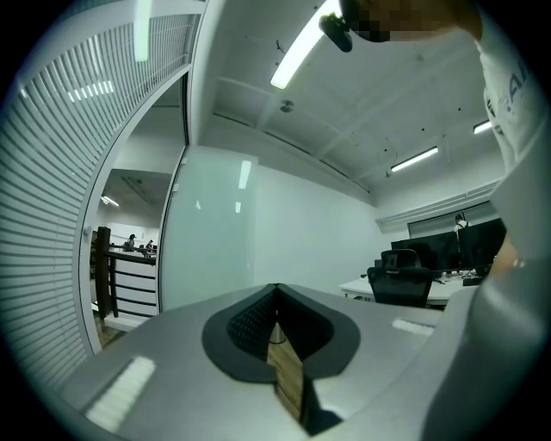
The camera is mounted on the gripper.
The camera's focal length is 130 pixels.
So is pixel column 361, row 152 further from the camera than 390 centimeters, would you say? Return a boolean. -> false
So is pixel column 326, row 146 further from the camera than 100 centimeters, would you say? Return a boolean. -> true
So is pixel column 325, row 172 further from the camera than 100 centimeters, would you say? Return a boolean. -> true
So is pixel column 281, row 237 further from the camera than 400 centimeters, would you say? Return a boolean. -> false
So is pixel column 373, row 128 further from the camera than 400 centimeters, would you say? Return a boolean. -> false
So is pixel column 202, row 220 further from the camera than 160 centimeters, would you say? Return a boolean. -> false
